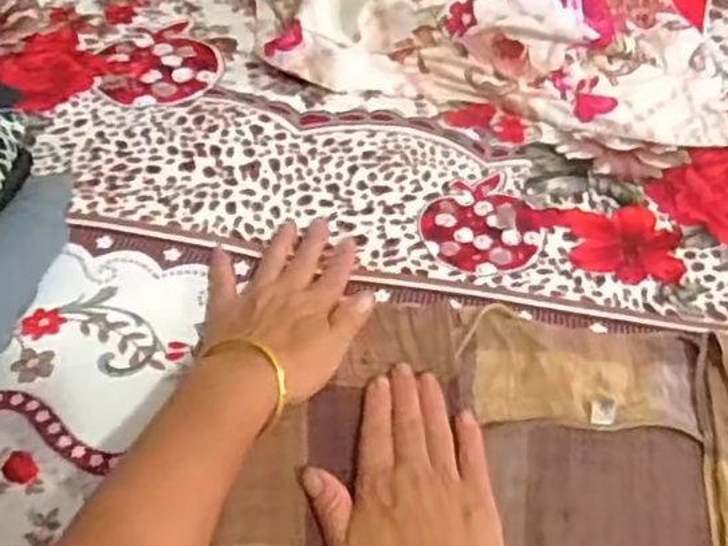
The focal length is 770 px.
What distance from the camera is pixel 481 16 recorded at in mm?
615

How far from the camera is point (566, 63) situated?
0.653 metres

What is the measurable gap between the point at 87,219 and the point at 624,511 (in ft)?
1.280

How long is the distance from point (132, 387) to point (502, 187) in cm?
30.7

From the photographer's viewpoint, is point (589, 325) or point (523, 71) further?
point (523, 71)

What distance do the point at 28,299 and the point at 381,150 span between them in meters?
0.276

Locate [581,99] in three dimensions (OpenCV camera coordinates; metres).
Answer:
(0.182, -0.145, 0.644)

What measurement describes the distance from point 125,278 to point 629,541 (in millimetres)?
345

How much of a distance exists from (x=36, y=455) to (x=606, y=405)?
32.4cm

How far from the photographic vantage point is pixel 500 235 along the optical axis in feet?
1.842

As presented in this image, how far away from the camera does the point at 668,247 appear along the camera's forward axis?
571mm

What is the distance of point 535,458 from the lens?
0.442 metres

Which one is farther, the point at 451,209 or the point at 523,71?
the point at 523,71

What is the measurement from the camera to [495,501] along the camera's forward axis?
426mm

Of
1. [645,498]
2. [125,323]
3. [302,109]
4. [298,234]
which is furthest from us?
[302,109]

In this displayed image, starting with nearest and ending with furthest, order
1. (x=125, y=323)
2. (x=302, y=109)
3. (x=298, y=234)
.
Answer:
(x=125, y=323) < (x=298, y=234) < (x=302, y=109)

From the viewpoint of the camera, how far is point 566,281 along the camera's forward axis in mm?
539

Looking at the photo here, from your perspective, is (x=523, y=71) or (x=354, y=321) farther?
(x=523, y=71)

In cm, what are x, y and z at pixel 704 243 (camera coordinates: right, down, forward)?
(25.4, -2.2, 57.4)

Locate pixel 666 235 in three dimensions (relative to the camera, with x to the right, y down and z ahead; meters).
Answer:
(0.227, -0.028, 0.578)

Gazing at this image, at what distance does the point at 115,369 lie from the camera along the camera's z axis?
1.538ft

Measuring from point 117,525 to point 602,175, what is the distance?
457mm

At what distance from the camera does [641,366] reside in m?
0.487
